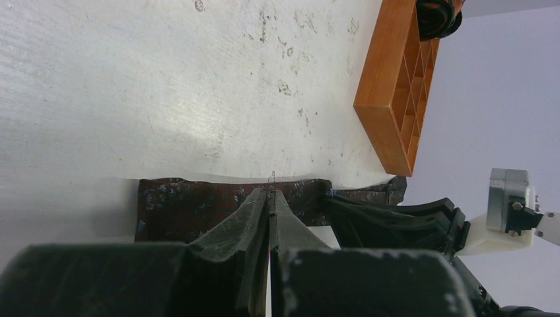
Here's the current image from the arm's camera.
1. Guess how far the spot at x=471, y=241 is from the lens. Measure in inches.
The spot at x=471, y=241 sits about 9.1 in away.
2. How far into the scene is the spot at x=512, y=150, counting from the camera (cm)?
Roughly 69.9 cm from the viewpoint.
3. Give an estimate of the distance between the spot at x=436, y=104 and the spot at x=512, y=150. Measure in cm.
Estimated: 21.8 cm.
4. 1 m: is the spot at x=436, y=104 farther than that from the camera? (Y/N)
N.
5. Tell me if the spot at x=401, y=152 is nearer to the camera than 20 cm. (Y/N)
N.
